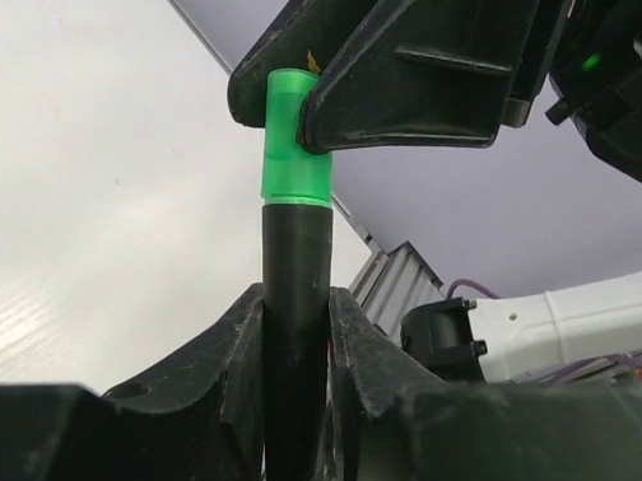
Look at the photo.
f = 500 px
Question: What's the front-to-back distance from the point at <480, 51> to the point at <206, 188>, relative to the camera, in meters?
Answer: 0.371

Question: please estimate depth for the green cap near <296, 139>
(in meters)
Answer: 0.127

Question: Camera-to-point at <533, 360> range, in meters?
Answer: 0.415

Question: Need the farther of the point at <471, 126> and the point at <91, 409> from the camera.
Answer: point at <471, 126>

Question: Is the point at <134, 124> in excess of 0.3 m from the lens? Return a boolean.
Answer: True

